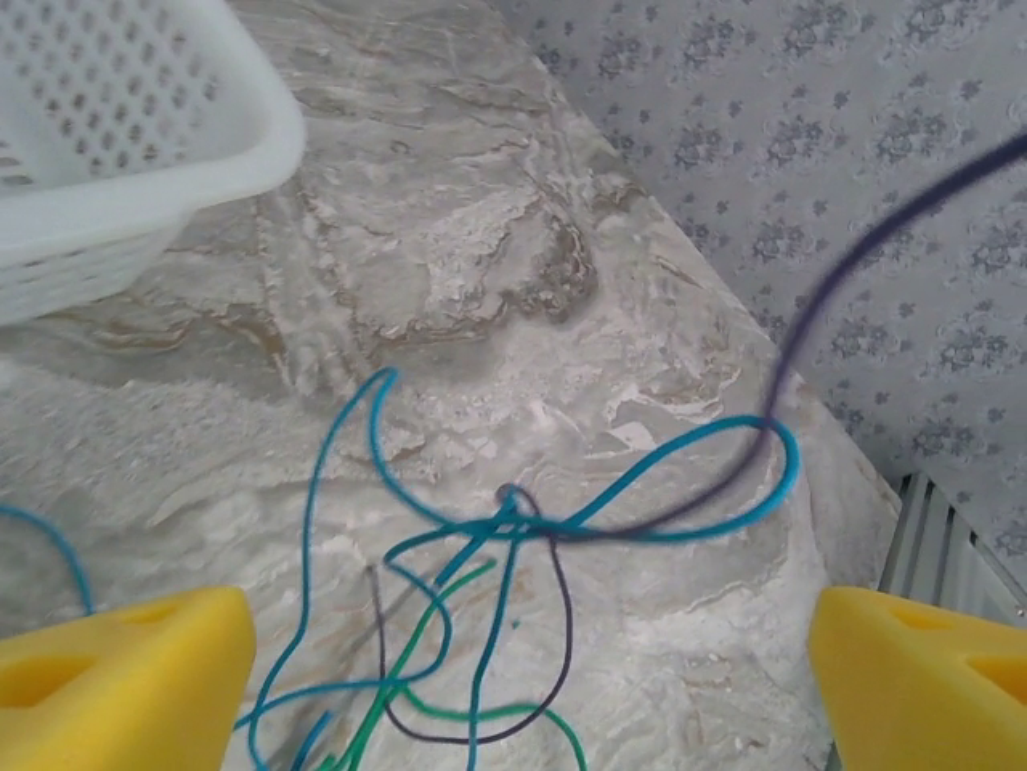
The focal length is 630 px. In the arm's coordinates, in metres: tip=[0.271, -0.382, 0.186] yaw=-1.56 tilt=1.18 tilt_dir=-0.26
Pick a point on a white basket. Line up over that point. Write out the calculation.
White basket: pixel (148, 113)
Spot straight below the gripper: (261, 752)
Gap right in the image ≈ -0.106 m
Gap up in the image ≈ 0.192 m
Image right, in the arm's axes = (cos(yaw), sin(yaw)) = (cos(-1.56), sin(-1.56)) = (0.011, -1.000)
Image up, in the arm's axes = (-sin(yaw), cos(yaw)) = (1.000, 0.011)
Move = gap right × image right + gap up × image up = -0.106 × (0.011, -1.000) + 0.192 × (1.000, 0.011) = (0.191, 0.108) m
Target = tip + move = (0.271, -0.382) + (0.191, 0.108) = (0.462, -0.274) m
Length of the move = √(0.191² + 0.108²) = 0.219 m
Lined up before the move (within 0.02 m)? 0.219 ≥ 0.02, so no
